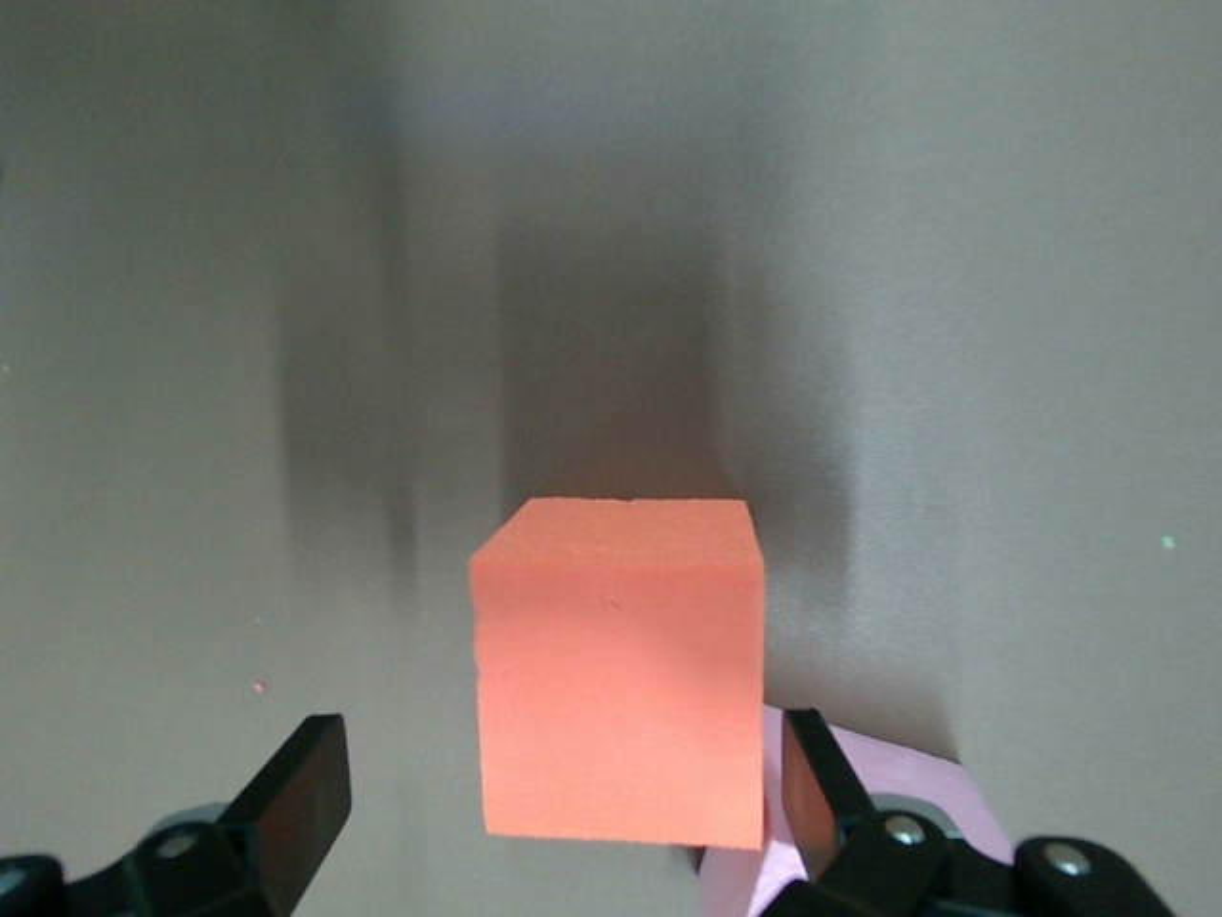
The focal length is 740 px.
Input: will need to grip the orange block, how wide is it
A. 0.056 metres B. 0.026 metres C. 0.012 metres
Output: A
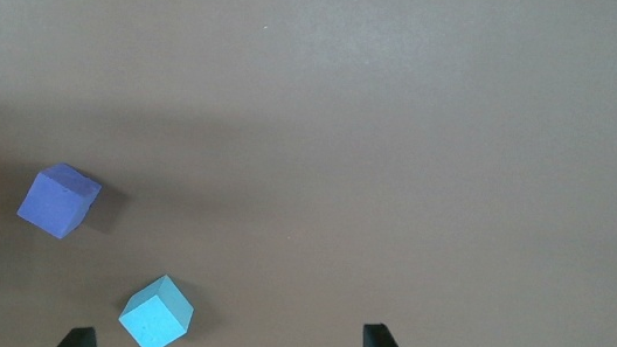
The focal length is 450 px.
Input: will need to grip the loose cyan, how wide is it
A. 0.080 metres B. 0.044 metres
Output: A
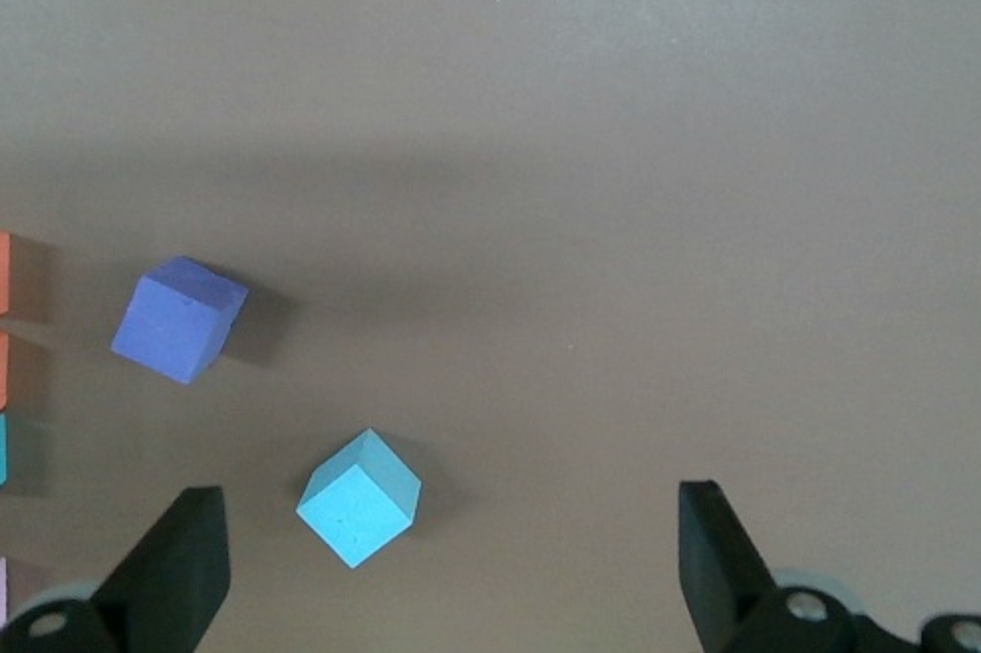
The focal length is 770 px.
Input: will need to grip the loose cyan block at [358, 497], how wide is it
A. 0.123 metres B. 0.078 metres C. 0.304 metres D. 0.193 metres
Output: B
